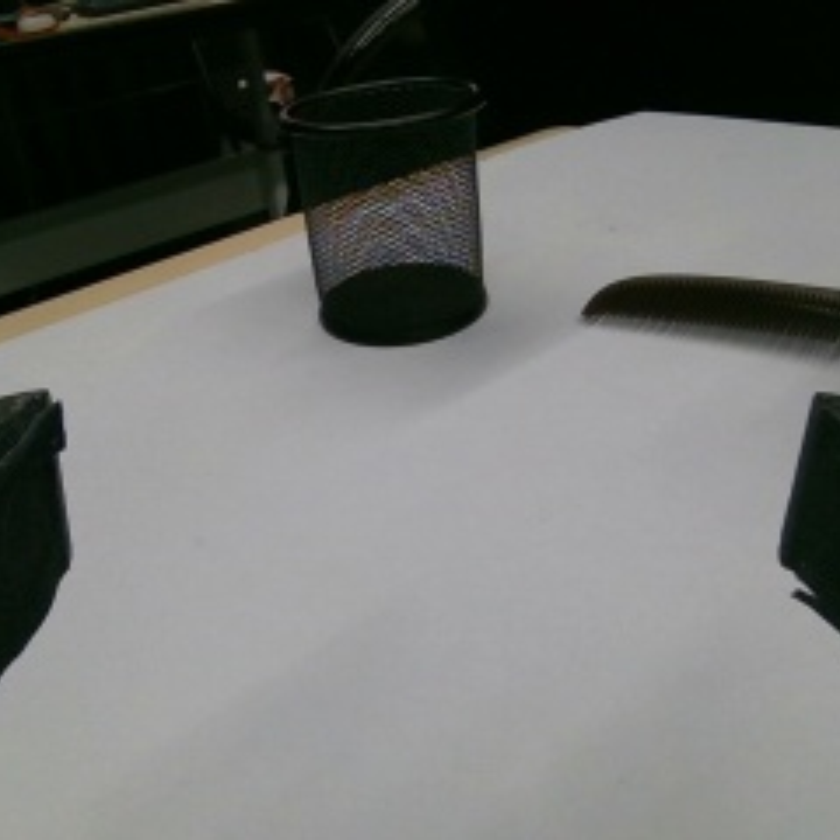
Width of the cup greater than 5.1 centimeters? yes
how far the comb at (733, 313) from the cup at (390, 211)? Around 15.1 centimeters.
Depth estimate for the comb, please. Somewhere near 32.0 centimeters.
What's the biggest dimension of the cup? 11.9 centimeters or so.
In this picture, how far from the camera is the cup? Somewhere near 31.7 centimeters.
